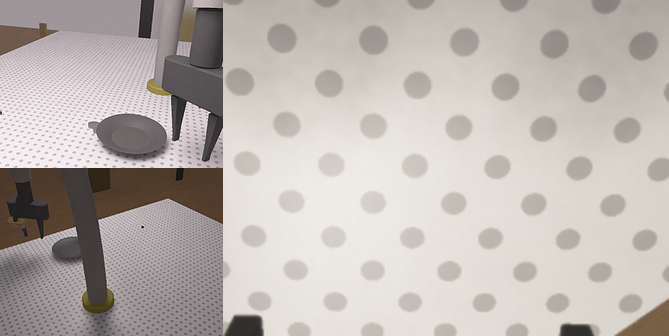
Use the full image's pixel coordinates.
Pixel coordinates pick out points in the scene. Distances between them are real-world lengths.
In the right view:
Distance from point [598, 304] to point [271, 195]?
10.5 cm.
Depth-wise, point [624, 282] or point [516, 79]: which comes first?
Point [516, 79].
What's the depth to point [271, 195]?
15.8 cm.
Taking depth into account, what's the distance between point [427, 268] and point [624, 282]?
6.1 cm.
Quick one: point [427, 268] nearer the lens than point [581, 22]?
Nope.
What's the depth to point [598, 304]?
18.3 cm.
